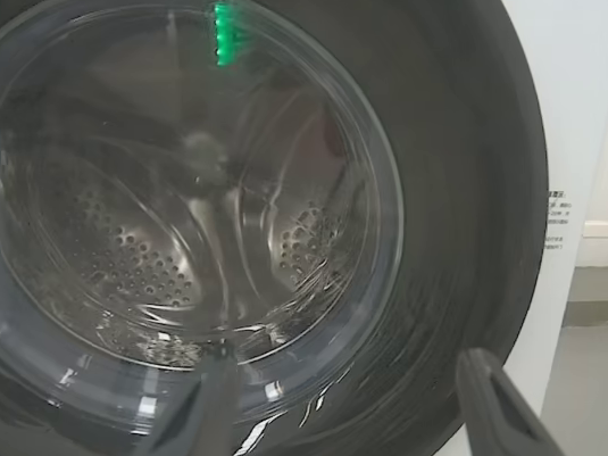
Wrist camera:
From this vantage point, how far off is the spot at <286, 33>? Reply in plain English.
Its depth is about 363 mm.
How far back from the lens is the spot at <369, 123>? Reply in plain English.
Approximately 391 mm.
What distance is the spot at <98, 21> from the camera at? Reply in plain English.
The spot at <98, 21> sits about 359 mm away.
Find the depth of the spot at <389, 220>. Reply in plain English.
Its depth is about 415 mm.
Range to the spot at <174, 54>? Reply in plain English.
It's 375 mm away.
